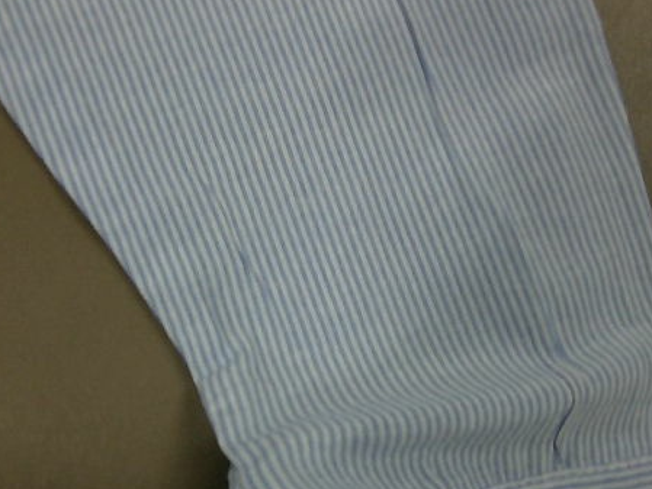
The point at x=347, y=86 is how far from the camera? about 0.185 meters
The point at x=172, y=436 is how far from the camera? about 0.170 meters
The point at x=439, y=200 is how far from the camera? about 0.184 meters
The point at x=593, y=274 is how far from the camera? about 0.186 meters
